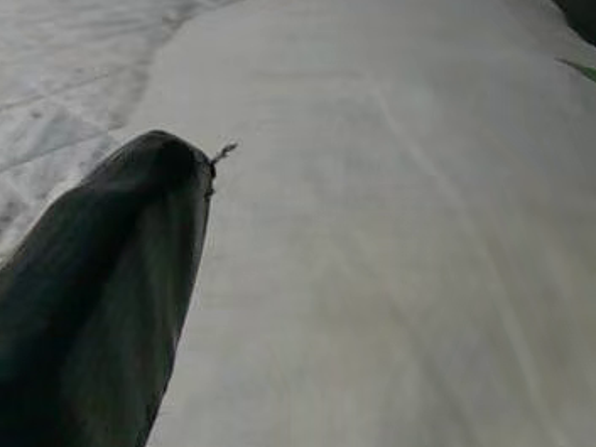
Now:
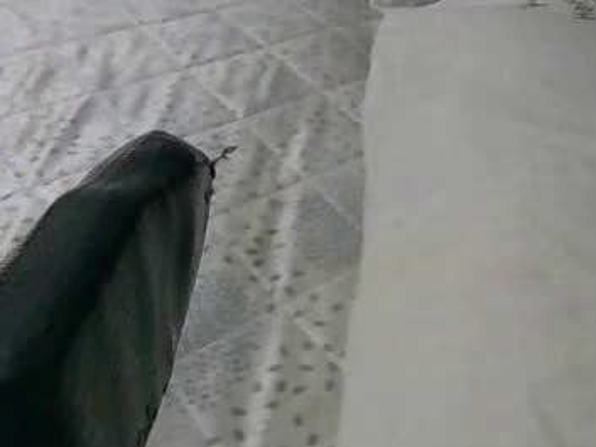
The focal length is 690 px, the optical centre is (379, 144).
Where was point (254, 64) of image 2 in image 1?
[24, 116]
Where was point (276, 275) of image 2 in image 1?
out of view
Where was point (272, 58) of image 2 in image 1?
[51, 106]
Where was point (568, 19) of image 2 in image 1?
out of view
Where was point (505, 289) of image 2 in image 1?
hidden
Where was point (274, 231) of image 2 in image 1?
hidden
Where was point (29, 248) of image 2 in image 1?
on the gripper
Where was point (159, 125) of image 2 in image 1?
out of view
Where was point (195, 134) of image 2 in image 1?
out of view
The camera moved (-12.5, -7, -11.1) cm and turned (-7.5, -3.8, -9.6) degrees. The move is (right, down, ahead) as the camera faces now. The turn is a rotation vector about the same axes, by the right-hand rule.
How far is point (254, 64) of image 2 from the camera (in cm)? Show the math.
In image 1: (24, 116)
Lens distortion: small
Corrected for the turn = (24, 116) rotated by (7.5, 3.8, 9.6) degrees = (91, -28)
Disparity in x = 91 − 254 = -163 px
Pixels from centre = 91 − 379 = -288 px
Depth = (focal length × move right − pixels from centre × move ahead) ÷ disparity = (690 × (-12.5) − (-288) × (-11.1)) ÷ (-163) = (-8625 − 3196.8) ÷ (-163) = -11821.8 ÷ (-163) = 72.5 cm
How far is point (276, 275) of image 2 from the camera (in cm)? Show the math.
In image 1: out of view, so can't triangulate
Estimated depth ≈ 51.6 cm
